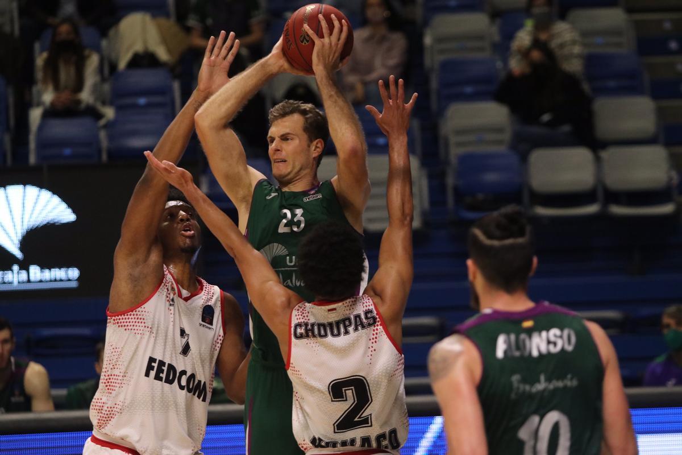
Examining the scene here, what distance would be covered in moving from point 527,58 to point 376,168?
1879 millimetres

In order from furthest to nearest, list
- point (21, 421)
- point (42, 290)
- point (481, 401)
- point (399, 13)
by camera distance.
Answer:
point (399, 13), point (42, 290), point (21, 421), point (481, 401)

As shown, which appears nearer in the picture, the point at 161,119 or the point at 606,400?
the point at 606,400

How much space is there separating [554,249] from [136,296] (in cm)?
1064

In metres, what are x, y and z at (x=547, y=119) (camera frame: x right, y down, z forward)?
(1.99, -1.04, 18.42)

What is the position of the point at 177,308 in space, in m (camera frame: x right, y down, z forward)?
(-0.69, 0.34, 8.02)

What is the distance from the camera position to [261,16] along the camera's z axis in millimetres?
19672

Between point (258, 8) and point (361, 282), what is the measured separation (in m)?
13.1

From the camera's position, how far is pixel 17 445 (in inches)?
367

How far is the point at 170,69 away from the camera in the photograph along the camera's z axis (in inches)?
788

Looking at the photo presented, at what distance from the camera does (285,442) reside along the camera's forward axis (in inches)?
290

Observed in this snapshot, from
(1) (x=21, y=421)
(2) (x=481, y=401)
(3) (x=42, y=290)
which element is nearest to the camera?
(2) (x=481, y=401)

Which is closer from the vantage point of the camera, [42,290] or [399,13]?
[42,290]

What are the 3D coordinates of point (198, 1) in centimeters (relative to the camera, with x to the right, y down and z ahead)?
(-147, -232, 1962)

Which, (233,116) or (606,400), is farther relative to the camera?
(233,116)

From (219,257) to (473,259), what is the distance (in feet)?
39.5

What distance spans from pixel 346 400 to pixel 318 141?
5.61ft

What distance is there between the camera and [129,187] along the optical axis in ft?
44.0

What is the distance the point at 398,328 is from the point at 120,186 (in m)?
6.73

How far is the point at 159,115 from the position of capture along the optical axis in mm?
18344

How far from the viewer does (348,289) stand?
6.68 meters

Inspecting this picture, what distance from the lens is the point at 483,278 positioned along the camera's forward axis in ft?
19.4

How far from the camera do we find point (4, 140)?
716 inches
